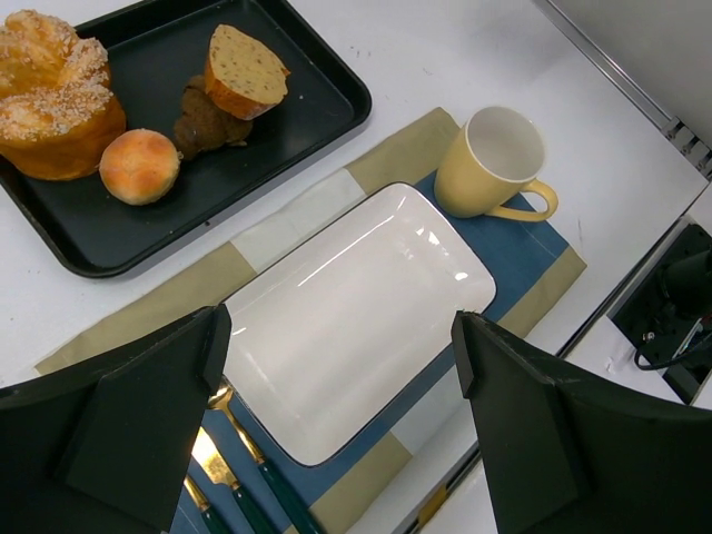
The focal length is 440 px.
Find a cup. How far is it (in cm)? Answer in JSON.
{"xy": [495, 158], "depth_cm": 43.7}
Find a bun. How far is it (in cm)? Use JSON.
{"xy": [139, 166], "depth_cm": 36.9}
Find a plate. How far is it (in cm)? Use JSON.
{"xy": [347, 317], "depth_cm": 39.1}
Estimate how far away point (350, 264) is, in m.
0.406
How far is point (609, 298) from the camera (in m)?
0.483
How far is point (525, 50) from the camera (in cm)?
58.3
